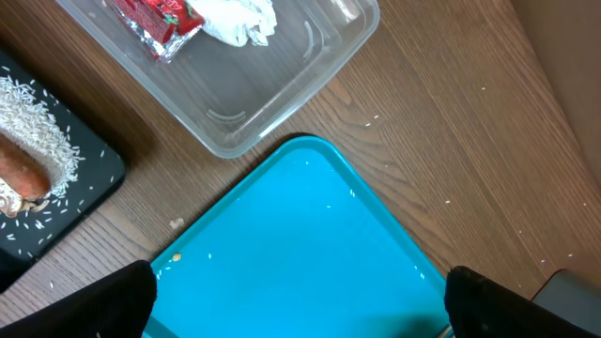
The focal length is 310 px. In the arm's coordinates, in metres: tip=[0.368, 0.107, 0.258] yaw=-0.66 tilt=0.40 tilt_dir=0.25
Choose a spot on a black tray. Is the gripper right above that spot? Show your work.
Black tray: at (100, 170)
Where the gripper would land: (242, 168)
Gap right in the image ≈ -0.138 m
Gap up in the image ≈ 0.004 m
Image right, in the arm's axes = (cos(yaw), sin(yaw)) = (cos(-0.66), sin(-0.66)) = (0.790, -0.613)
Image up, in the arm's axes = (-sin(yaw), cos(yaw)) = (0.613, 0.790)
Move = gap right × image right + gap up × image up = -0.138 × (0.790, -0.613) + 0.004 × (0.613, 0.790) = (-0.107, 0.088) m
Goal = tip + move = (0.368, 0.107) + (-0.107, 0.088) = (0.261, 0.195) m
Length of the move = √((-0.107)² + 0.088²) = 0.139 m
Lined up (within 0.02 m)? 0.139 ≥ 0.02, so no
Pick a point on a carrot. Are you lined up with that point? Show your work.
Carrot: at (23, 175)
Where the gripper would land: (242, 168)
Gap right in the image ≈ -0.199 m
Gap up in the image ≈ 0.002 m
Image right, in the arm's axes = (cos(yaw), sin(yaw)) = (cos(-0.66), sin(-0.66)) = (0.790, -0.613)
Image up, in the arm's axes = (-sin(yaw), cos(yaw)) = (0.613, 0.790)
Move = gap right × image right + gap up × image up = -0.199 × (0.790, -0.613) + 0.002 × (0.613, 0.790) = (-0.156, 0.124) m
Goal = tip + move = (0.368, 0.107) + (-0.156, 0.124) = (0.212, 0.231) m
Length of the move = √((-0.156)² + 0.124²) = 0.199 m
Lined up (within 0.02 m)? 0.199 ≥ 0.02, so no
